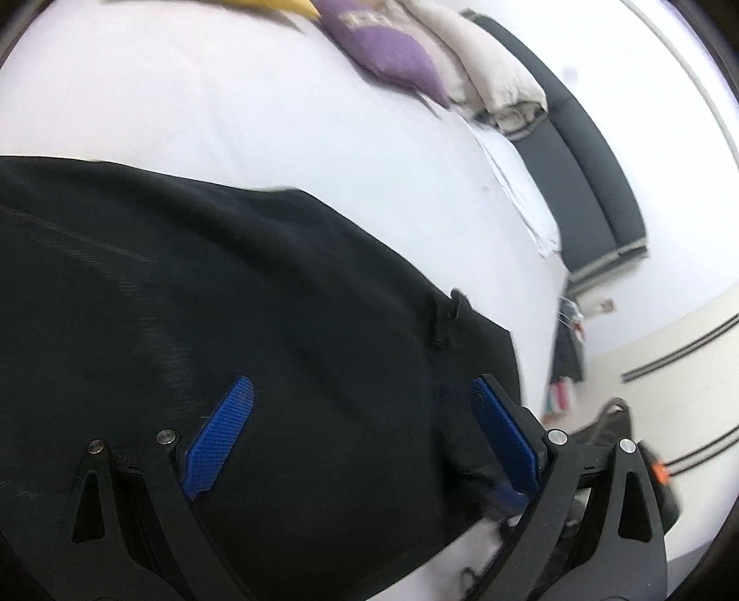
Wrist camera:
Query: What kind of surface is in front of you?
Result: A bed with a white sheet
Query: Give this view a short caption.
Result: Gripper over black fabric on a bed
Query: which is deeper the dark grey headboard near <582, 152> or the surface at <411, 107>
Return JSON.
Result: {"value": "dark grey headboard near <582, 152>"}
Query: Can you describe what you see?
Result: My gripper's two blue-padded fingers are over a large piece of black fabric spread on a white bed, with purple and yellow cushions, folded bedding and a dark headboard further back.
